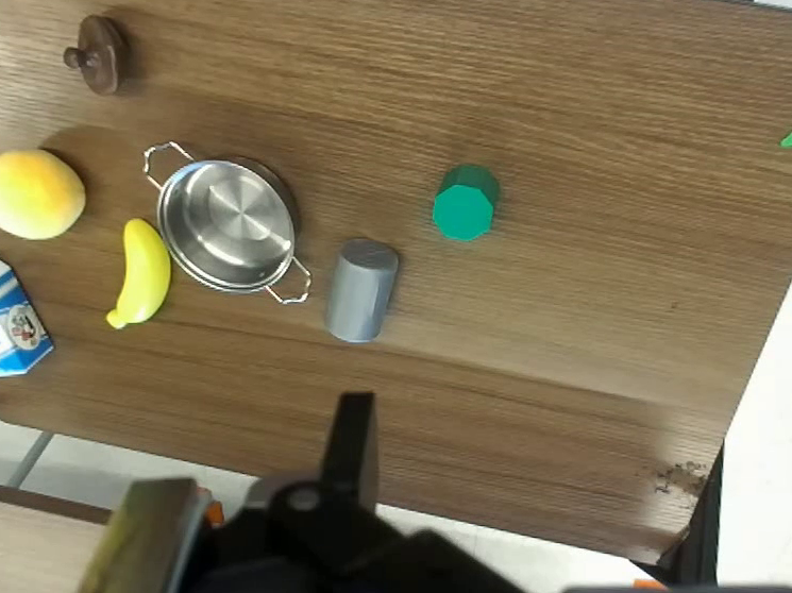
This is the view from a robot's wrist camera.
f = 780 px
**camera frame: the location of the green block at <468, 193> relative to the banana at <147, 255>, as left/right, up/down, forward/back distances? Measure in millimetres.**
236 mm to the right, 29 mm up and 93 mm back.

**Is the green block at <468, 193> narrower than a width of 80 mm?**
Yep.

